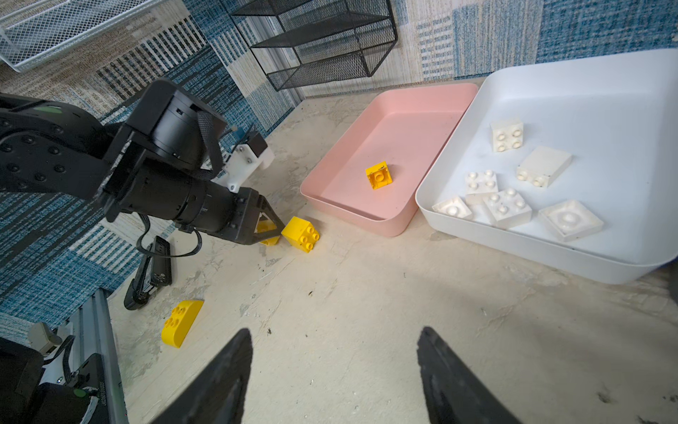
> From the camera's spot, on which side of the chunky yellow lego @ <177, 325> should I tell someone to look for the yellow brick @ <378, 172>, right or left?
right
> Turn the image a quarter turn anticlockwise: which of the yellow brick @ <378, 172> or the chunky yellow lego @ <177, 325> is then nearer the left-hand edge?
the yellow brick
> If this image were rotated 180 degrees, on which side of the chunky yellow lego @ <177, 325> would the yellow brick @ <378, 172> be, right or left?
left
